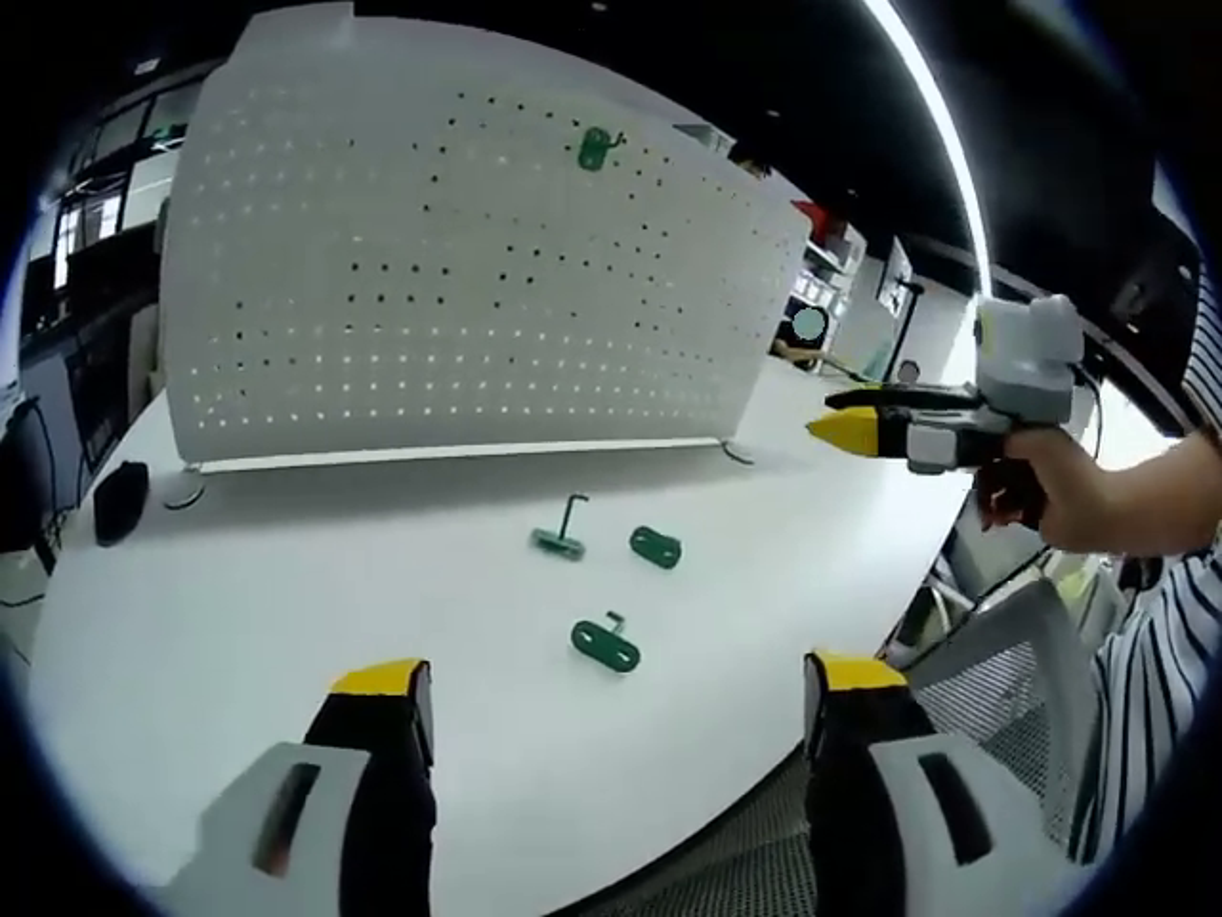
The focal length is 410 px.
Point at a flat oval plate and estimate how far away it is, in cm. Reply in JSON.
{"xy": [655, 549], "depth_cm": 32.7}
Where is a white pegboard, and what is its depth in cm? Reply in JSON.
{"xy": [478, 268], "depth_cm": 29.6}
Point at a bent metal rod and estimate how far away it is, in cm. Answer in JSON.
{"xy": [562, 535], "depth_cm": 31.4}
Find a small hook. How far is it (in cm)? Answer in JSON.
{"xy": [606, 644], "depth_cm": 22.8}
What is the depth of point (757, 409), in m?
0.858
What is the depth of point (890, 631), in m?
0.316
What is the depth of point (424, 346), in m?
0.310
